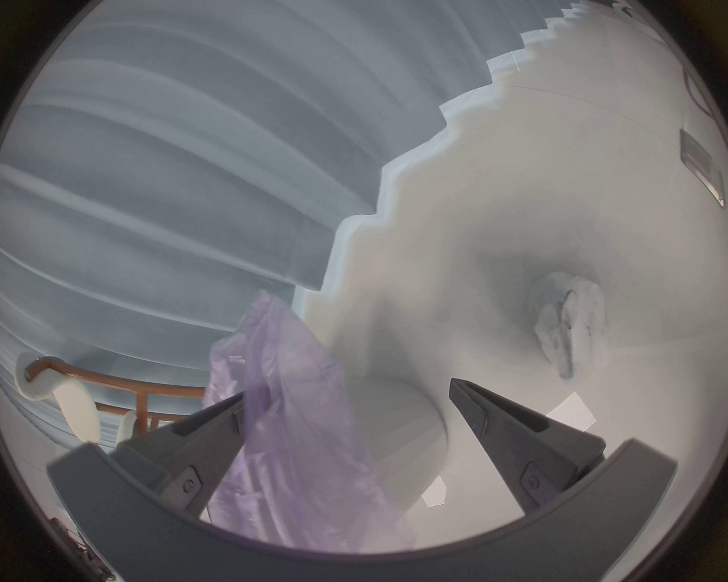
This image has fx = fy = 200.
Between the point at <285, 286> and the point at <434, 119>, the nearer to the camera turns out to be the point at <434, 119>.
The camera sees the point at <527, 343> at a depth of 18 cm.
In the comparison between the point at <279, 215> and the point at <233, 293>, the closer to the camera is the point at <279, 215>.
Judging by eye, the point at <356, 123> is 31 cm from the camera.
